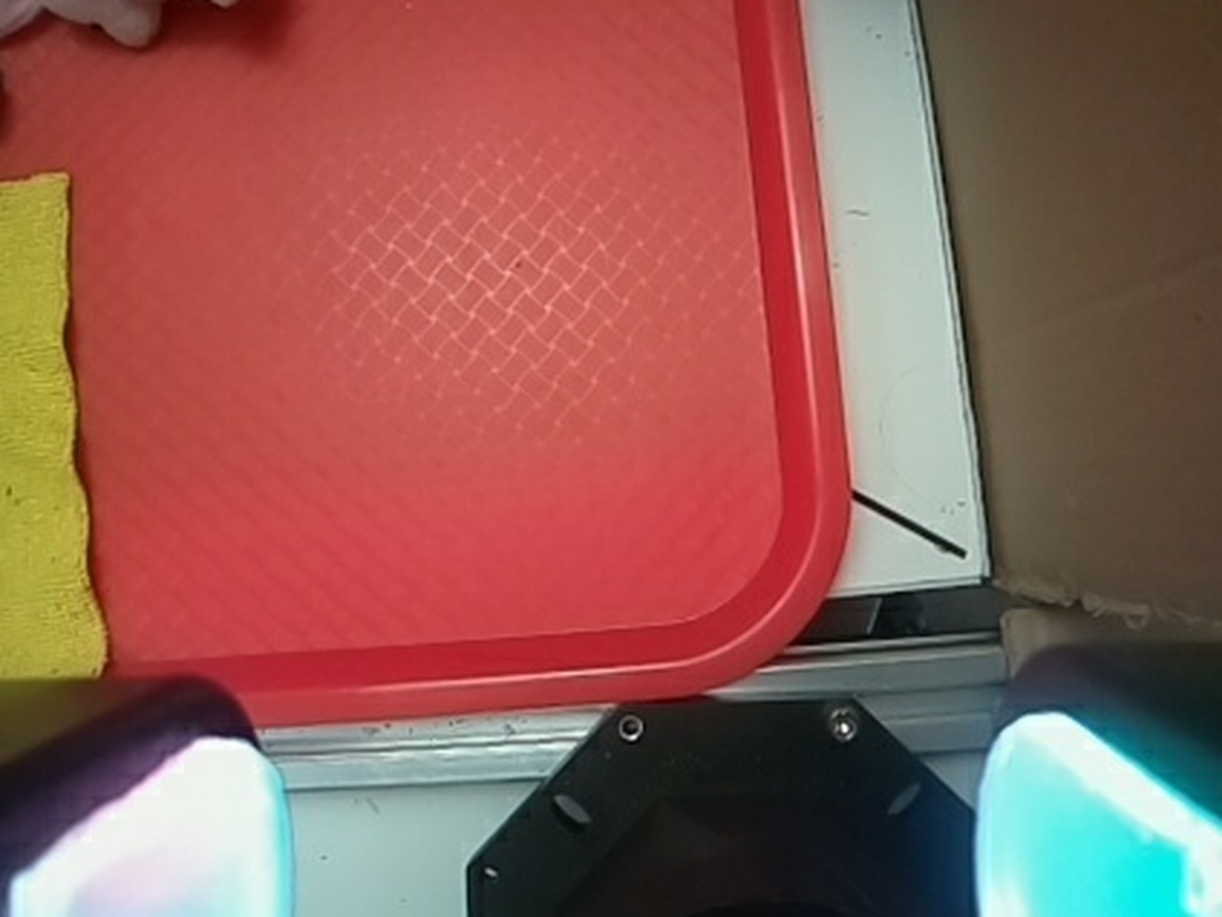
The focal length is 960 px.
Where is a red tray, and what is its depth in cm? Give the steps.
Pixel: (451, 344)
Opposite edges: (73, 279), (813, 179)
Apparent size = √((813 - 73)² + (279 - 179)²) = 747 px
True size ≈ 23.2 cm
Depth = focal length · true size / apparent size = 960 · 23.2 / 747 = 29.8 cm
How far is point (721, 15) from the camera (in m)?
0.297
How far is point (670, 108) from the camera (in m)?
0.295
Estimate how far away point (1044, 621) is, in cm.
24.7
